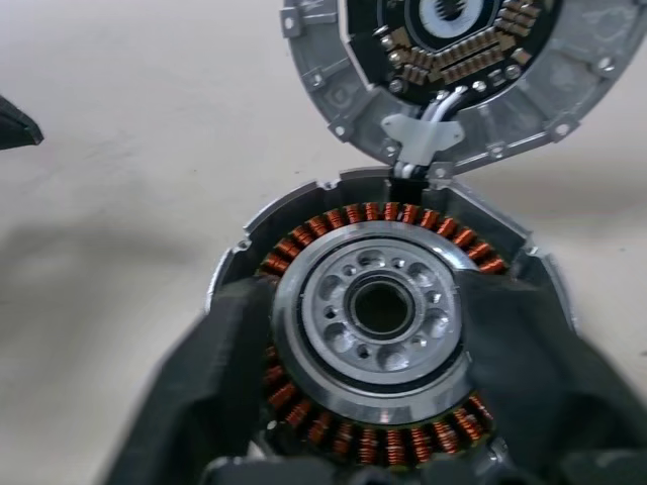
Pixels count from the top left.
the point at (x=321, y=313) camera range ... 10.6 centimeters
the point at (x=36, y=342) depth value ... 14.3 centimeters
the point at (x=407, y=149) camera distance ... 11.9 centimeters
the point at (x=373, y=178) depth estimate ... 12.5 centimeters
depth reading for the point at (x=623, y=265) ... 13.2 centimeters
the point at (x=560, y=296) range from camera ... 9.2 centimeters
